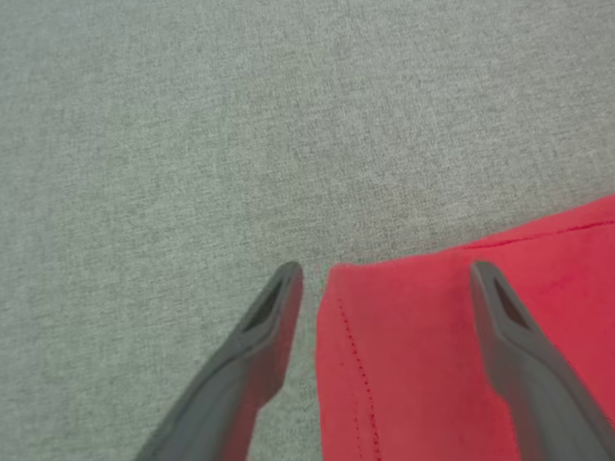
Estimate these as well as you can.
Which one's nearer, point 147,229 or point 151,21?
Answer: Point 147,229
How far is point 151,21 located from point 32,369 (meters)?
Answer: 0.145 metres
Estimate the real-world distance between point 432,185 and point 120,410. Give it in meters.
Answer: 0.123 metres
